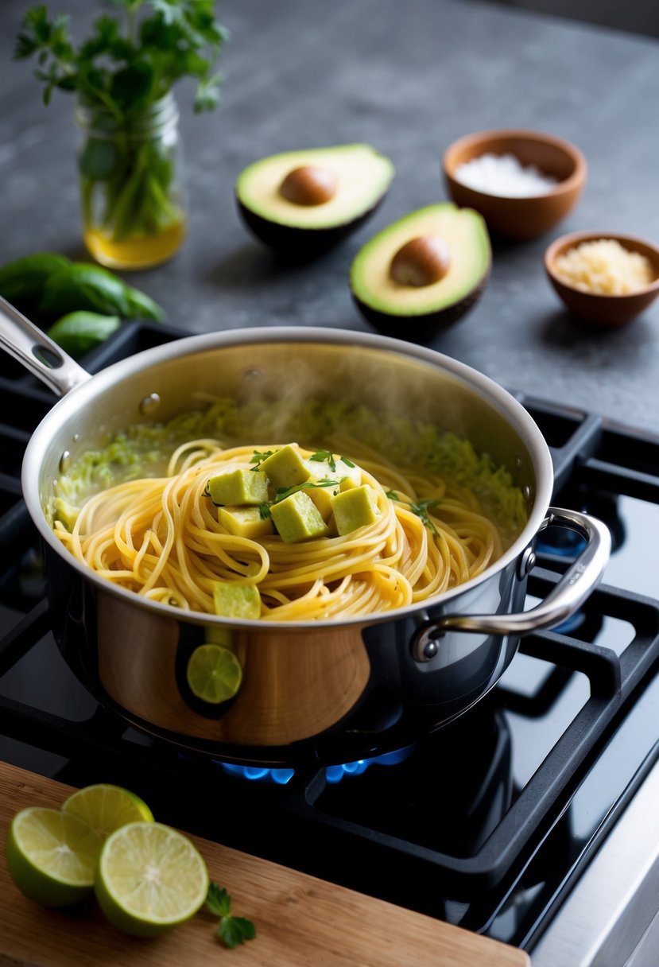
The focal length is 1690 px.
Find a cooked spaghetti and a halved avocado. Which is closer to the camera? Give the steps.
Cooked spaghetti: pixel (285, 574), depth ≈ 85.6 cm
Halved avocado: pixel (312, 196), depth ≈ 114.9 cm
Depths: 85.6 < 114.9
Answer: cooked spaghetti
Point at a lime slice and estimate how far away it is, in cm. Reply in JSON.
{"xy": [150, 879], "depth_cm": 76.3}
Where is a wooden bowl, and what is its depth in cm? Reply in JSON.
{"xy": [519, 209], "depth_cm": 118.8}
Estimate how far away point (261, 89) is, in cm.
141.4
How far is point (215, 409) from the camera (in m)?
0.972
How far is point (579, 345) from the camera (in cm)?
112.7
